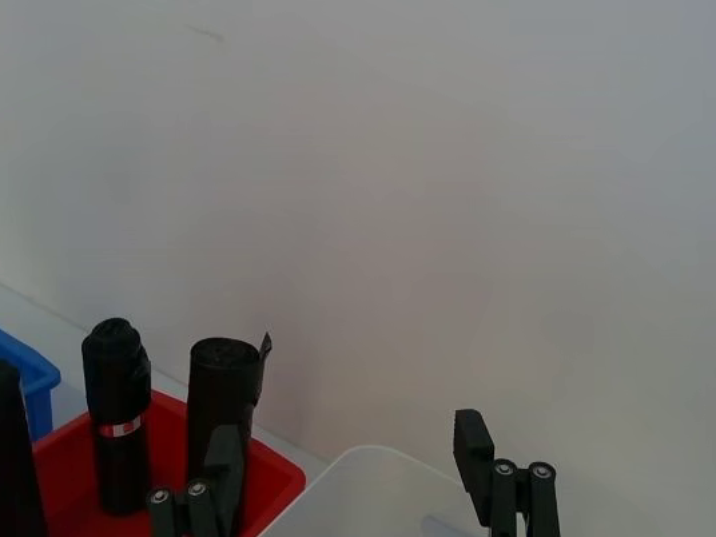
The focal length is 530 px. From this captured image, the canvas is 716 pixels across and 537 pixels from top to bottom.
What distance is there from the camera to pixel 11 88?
0.549 m

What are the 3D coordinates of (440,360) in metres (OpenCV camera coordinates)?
(0.063, 0.070, 0.408)

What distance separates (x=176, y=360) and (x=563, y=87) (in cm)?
45.0

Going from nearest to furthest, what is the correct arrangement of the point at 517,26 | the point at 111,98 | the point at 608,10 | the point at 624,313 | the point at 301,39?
the point at 608,10, the point at 517,26, the point at 624,313, the point at 301,39, the point at 111,98

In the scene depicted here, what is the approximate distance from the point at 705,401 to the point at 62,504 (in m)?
0.457

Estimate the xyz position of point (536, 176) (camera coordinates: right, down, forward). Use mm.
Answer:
(112, -58, 335)

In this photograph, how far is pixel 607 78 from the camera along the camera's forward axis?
0.990ft

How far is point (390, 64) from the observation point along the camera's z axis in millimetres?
356

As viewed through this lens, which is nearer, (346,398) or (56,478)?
(56,478)

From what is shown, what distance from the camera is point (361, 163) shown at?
1.276 feet

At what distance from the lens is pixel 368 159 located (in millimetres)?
385

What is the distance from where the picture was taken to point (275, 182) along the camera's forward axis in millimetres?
429

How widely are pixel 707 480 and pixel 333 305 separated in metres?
0.283

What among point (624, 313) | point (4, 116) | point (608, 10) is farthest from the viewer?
point (4, 116)

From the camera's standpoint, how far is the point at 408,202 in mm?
381

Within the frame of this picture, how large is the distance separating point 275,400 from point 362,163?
25.1 cm

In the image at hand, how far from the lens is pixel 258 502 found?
40.1 cm

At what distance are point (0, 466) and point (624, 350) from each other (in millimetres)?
384

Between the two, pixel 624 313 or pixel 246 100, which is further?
pixel 246 100

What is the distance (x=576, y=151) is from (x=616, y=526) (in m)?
0.269

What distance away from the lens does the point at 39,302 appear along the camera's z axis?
65.4 centimetres

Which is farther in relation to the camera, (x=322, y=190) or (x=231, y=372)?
(x=322, y=190)

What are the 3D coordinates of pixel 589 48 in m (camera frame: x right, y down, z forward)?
(0.131, -0.124, 0.301)
